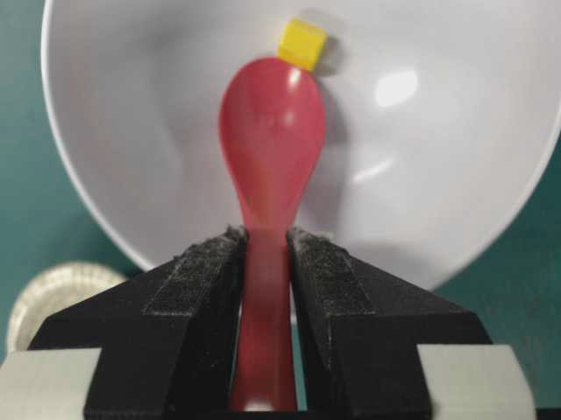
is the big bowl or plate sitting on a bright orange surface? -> no, the surface under it is dark green.
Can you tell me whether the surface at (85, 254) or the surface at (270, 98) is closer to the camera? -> The surface at (270, 98)
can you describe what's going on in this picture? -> a gripper with black fingers is holding a red utensil over a white dish, with its rounded end close to a little yellow piece. the dish is on a dark green surface, and there's a pale round item partly in view at the lower left.
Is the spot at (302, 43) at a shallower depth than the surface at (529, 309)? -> Yes
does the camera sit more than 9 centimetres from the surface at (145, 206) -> Yes
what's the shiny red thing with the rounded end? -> a red spoon
